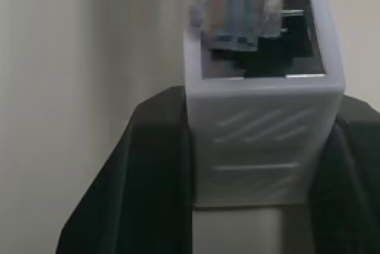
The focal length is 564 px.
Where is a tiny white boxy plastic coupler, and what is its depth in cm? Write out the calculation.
Pixel: (263, 124)
Endpoints: (187, 104), (343, 93)
Size in pixels = √((343 − 187)² + (104 − 93)²) = 156 px
Actual size ≈ 2.0 cm
Depth = focal length × actual size ÷ size in pixels = 564 × 2.0 ÷ 156 = 7.2 cm
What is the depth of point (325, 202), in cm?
8.0
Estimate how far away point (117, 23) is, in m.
0.12
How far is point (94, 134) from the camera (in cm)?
10.4
